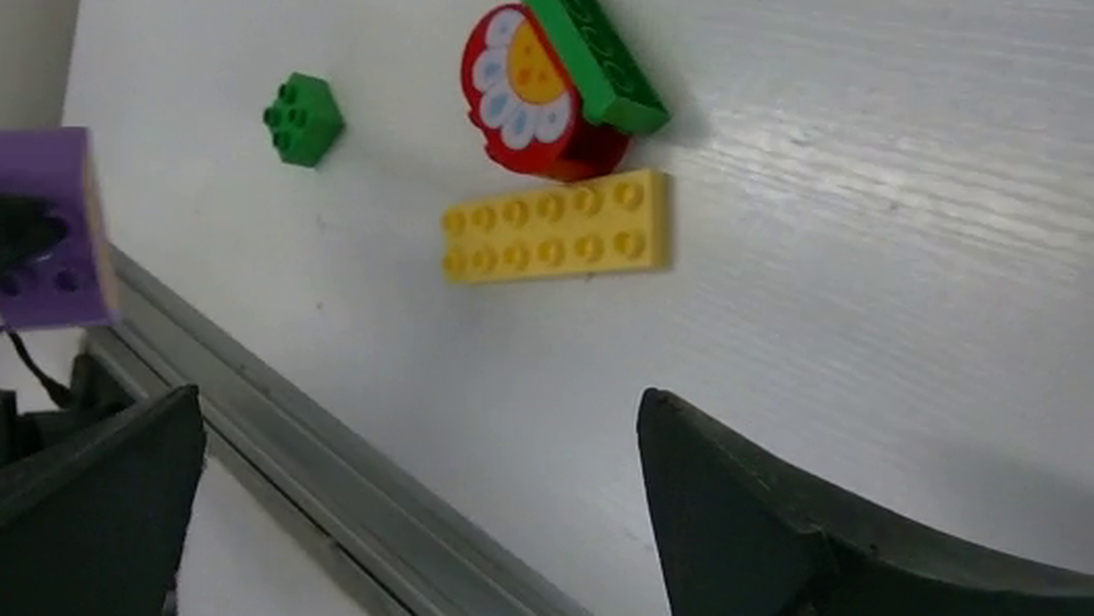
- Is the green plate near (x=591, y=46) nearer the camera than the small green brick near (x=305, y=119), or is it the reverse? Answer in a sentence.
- The green plate is closer.
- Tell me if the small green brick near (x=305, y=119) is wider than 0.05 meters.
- no
